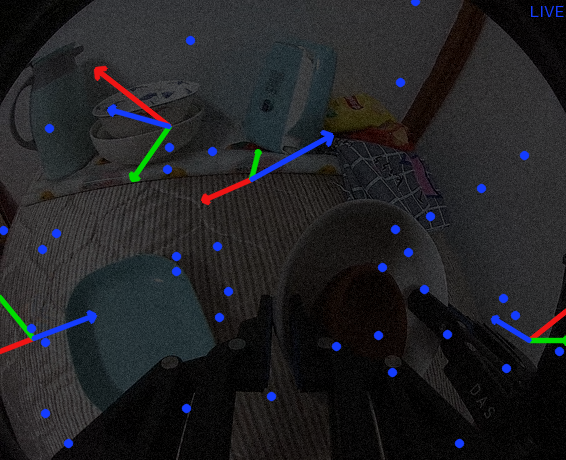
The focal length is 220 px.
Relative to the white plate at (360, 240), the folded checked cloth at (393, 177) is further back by 8.3 inches.
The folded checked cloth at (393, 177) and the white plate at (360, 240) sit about 11.5 inches from each other.
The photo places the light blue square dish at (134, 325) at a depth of 6.6 inches.
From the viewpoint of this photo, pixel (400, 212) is 4.8 inches away.
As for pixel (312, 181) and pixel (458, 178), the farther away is pixel (458, 178).
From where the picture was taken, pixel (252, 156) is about 12.1 inches away.
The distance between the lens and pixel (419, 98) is 17.0 inches.
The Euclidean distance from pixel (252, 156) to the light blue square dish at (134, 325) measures 10.8 inches.
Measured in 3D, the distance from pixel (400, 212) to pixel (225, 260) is 7.4 inches.
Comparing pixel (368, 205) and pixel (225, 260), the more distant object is pixel (225, 260).
